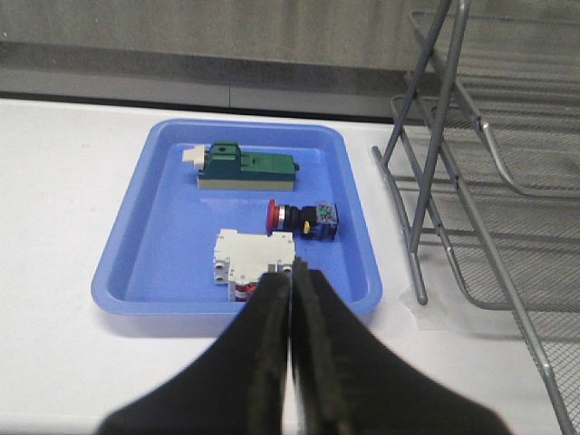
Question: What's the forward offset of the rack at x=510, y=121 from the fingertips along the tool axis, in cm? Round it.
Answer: 36 centimetres

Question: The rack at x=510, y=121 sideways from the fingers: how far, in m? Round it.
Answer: 0.23 metres right

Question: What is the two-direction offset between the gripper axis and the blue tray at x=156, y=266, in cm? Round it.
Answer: 13 centimetres left; 15 centimetres down

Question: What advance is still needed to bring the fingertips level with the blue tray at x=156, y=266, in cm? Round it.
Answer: 30 centimetres

